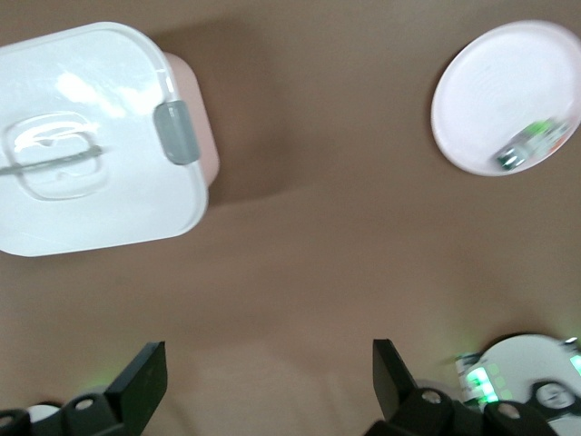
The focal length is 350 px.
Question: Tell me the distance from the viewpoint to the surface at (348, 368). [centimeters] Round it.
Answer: about 68 cm

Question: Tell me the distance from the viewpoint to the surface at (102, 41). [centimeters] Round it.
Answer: about 35 cm

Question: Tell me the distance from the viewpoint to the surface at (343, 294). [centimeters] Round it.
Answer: about 61 cm

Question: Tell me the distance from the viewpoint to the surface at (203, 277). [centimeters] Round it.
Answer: about 64 cm

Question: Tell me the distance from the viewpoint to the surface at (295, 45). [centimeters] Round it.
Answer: about 47 cm

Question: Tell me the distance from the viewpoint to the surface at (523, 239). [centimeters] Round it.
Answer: about 53 cm

